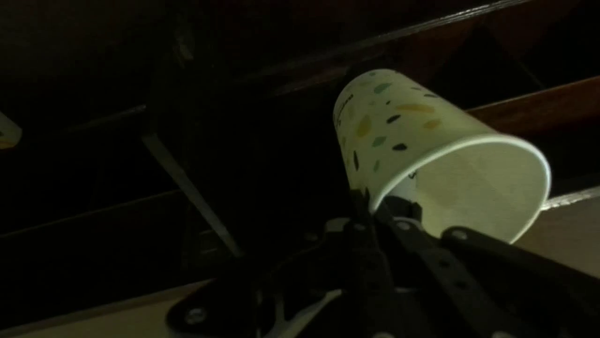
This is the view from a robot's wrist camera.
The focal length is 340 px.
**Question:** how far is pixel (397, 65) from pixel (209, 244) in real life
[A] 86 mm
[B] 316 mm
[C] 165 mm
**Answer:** B

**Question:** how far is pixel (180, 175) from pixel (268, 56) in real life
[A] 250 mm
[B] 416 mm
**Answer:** A

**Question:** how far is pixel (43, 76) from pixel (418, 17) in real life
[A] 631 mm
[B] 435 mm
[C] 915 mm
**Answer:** B

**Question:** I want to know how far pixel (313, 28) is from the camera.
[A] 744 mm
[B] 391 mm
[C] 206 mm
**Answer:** B

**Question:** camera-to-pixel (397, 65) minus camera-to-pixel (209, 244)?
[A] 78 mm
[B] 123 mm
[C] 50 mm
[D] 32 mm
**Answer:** B

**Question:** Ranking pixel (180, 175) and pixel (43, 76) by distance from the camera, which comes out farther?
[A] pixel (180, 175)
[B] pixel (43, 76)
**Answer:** B

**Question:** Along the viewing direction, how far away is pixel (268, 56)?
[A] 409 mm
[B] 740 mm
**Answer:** A

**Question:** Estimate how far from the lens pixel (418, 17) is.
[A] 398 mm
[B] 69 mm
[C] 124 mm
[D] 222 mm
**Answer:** A

